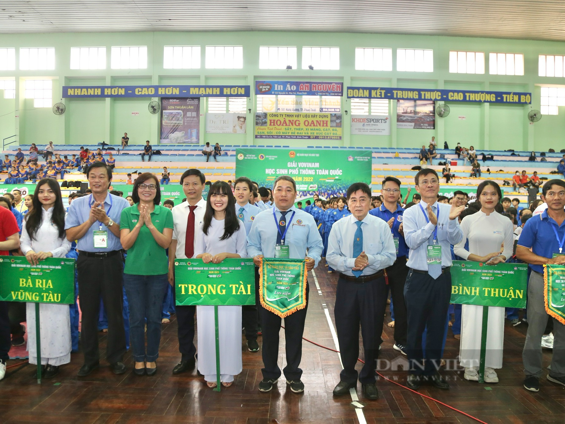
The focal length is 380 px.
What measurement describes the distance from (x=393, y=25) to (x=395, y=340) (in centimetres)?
2123

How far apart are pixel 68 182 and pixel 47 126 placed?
11189mm

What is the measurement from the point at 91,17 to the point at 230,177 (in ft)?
39.2

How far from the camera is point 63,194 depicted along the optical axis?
14795mm

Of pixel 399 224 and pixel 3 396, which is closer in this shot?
pixel 3 396

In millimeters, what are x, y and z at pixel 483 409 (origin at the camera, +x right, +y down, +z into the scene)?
(1533, 1507, 2894)

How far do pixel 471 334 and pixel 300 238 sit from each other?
1.80 metres

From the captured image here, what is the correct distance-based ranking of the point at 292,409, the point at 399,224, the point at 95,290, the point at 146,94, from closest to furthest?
the point at 292,409
the point at 95,290
the point at 399,224
the point at 146,94

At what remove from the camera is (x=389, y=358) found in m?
3.99

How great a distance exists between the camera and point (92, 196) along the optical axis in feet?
11.7

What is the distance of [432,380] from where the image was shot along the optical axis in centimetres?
330

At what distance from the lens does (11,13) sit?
2000cm

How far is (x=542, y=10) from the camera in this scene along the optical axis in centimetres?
1900

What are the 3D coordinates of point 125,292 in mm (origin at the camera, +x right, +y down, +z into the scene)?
(-1383, 711, 3375)

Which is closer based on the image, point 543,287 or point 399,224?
point 543,287

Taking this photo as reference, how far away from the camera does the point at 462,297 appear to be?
3.37 meters

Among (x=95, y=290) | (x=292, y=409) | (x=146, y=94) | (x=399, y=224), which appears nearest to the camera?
(x=292, y=409)

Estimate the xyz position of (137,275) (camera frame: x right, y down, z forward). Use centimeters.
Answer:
(-129, 56, 339)

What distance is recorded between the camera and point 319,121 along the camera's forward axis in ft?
72.9

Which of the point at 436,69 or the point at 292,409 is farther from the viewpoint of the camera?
the point at 436,69

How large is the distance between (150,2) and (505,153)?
21032 millimetres

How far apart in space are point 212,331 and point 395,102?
72.0 feet

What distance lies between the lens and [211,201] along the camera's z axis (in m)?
3.27
